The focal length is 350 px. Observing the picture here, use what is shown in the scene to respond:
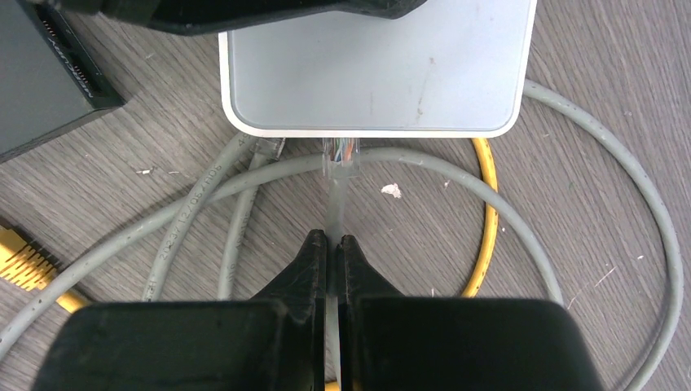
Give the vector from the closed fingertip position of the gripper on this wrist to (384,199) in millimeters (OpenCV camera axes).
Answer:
(23, -18, 15)

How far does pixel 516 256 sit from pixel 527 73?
0.095 m

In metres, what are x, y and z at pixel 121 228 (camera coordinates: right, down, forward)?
(-0.090, 0.012, 0.142)

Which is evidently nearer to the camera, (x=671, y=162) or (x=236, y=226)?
(x=236, y=226)

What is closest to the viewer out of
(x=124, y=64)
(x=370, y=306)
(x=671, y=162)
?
(x=370, y=306)

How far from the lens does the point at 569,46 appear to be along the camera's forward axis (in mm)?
159

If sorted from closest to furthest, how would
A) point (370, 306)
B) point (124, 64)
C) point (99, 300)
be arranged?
point (370, 306), point (124, 64), point (99, 300)

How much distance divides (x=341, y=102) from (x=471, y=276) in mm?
125

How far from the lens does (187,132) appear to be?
136mm

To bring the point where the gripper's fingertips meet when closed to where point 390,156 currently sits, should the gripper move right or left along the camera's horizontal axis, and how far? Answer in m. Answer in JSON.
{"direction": "right", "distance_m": 0.024}

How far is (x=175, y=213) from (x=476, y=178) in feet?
0.428

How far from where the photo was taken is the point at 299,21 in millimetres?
103

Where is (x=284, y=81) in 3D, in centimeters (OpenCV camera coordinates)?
(-1.7, -3.6, 10.9)

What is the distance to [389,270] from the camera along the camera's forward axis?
17.7 cm

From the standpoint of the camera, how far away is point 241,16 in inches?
2.44

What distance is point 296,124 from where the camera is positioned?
113 millimetres

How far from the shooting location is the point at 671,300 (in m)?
0.226

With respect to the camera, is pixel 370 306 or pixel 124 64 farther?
pixel 124 64

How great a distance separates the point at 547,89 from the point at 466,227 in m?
0.074

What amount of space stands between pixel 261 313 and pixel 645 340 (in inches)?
12.31

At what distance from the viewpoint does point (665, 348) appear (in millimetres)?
232

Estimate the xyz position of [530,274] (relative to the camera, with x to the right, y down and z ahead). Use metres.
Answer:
(0.107, 0.042, 0.199)

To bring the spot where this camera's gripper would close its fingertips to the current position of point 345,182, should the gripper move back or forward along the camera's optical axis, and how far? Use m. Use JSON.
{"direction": "back", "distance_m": 0.019}

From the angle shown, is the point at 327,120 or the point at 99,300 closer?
the point at 327,120

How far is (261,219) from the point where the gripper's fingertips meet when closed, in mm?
34

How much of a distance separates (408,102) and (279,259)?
9.1 cm

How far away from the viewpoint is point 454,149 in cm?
16.4
